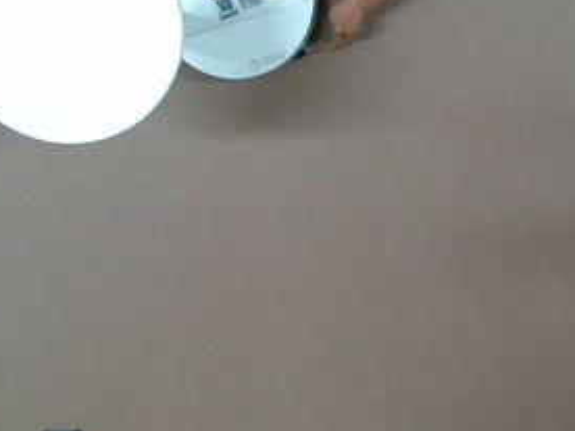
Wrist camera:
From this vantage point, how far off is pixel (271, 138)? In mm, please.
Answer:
~637 millimetres.
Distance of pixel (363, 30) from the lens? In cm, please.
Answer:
~60.7 centimetres.
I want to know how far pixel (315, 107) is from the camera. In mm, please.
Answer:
~627 millimetres.
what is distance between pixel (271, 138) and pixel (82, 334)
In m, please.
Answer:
~0.232 metres.
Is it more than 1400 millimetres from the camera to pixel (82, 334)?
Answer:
Nope.
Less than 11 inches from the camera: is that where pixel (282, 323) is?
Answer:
Nope.
